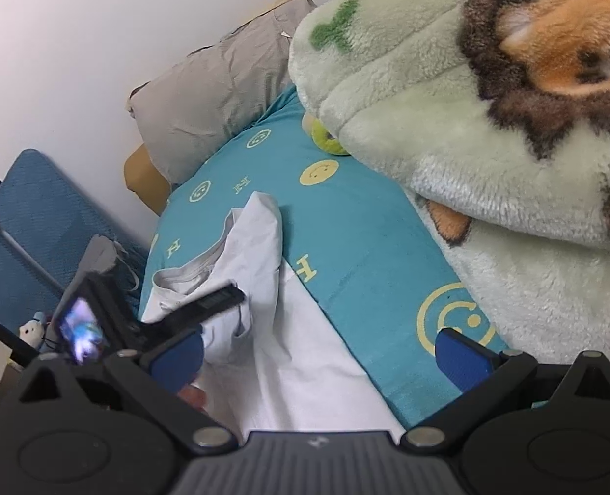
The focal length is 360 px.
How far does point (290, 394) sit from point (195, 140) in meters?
0.877

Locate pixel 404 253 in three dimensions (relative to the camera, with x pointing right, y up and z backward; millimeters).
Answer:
(104, -7, -372)

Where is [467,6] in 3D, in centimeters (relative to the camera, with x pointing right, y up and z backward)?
(7.7, 11.6, -13.4)

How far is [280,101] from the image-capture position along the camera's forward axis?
95.5cm

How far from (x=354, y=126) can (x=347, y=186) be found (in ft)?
1.043

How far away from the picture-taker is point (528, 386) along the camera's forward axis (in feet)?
0.243

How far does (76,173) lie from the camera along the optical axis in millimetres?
1154

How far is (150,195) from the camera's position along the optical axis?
112.7cm

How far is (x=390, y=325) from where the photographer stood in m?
0.319

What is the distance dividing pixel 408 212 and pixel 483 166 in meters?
0.286

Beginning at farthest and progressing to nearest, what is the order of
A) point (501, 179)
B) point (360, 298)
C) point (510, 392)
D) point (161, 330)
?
1. point (360, 298)
2. point (161, 330)
3. point (501, 179)
4. point (510, 392)

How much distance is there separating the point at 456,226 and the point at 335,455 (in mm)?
194

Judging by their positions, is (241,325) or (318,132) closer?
(241,325)

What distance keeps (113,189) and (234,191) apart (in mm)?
734

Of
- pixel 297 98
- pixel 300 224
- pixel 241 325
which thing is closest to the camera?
pixel 241 325

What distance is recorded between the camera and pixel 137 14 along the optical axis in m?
0.937

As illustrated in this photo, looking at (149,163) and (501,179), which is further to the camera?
(149,163)

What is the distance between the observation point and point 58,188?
1.125 m

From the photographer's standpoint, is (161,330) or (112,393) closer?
(112,393)

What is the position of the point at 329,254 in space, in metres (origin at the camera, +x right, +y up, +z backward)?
(0.029, -0.009, -0.438)

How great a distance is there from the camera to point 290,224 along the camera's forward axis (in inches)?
21.12

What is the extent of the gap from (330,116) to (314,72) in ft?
0.118

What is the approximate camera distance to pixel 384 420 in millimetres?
254
